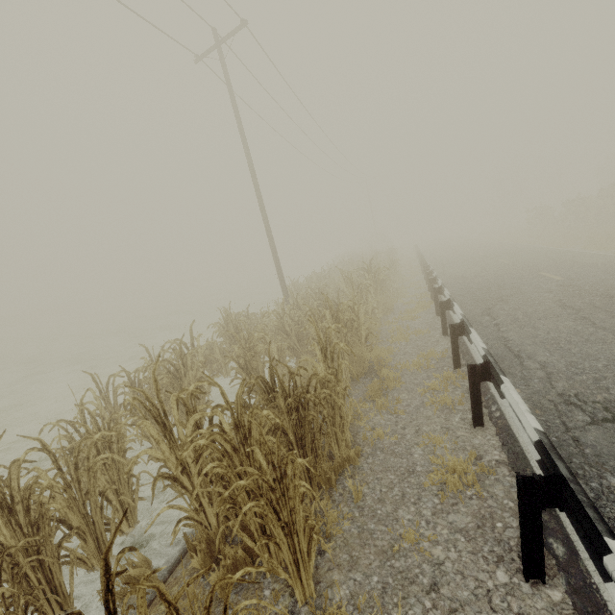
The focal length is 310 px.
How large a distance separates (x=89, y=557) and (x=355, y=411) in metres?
3.79

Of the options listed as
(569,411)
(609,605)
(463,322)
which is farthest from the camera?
(463,322)

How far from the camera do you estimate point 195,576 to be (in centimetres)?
161

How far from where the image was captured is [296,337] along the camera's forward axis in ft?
27.5

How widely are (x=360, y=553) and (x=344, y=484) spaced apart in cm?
87

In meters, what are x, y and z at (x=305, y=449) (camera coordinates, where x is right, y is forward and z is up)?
(-0.03, 3.49, -1.61)

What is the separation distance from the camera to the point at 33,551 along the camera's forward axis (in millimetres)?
2939

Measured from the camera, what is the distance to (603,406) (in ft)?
12.6

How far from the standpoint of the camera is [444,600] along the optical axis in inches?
93.4

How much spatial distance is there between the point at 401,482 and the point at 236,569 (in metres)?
1.92

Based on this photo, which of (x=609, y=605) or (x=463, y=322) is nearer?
(x=609, y=605)

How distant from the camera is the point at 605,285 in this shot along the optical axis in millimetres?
8633

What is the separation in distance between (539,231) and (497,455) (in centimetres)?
3355

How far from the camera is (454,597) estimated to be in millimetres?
2377

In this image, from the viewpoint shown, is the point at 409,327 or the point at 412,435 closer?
the point at 412,435

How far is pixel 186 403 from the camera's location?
3064 millimetres

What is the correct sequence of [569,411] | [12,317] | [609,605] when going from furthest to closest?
[12,317] > [569,411] > [609,605]

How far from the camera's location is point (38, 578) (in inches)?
117

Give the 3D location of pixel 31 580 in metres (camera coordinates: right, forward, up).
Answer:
(-2.56, 2.85, -2.54)

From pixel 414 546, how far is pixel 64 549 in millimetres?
3647

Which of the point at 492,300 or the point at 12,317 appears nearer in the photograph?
the point at 492,300
